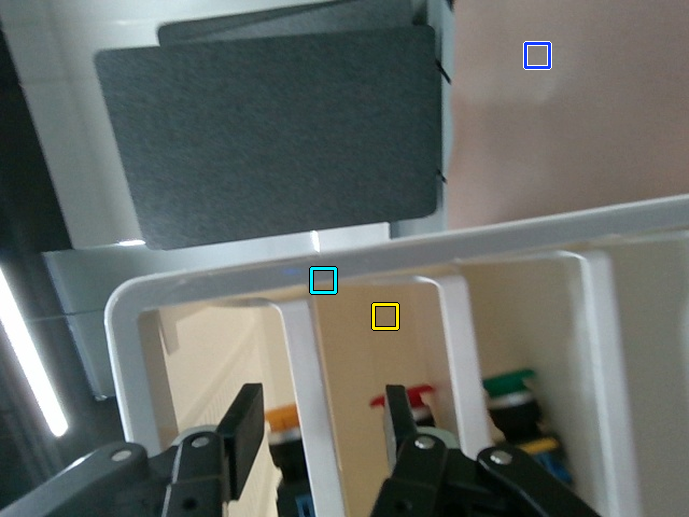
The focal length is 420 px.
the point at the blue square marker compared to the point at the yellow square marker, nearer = The point at the yellow square marker.
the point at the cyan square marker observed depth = 161 millimeters.
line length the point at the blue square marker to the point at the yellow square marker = 274 millimeters.
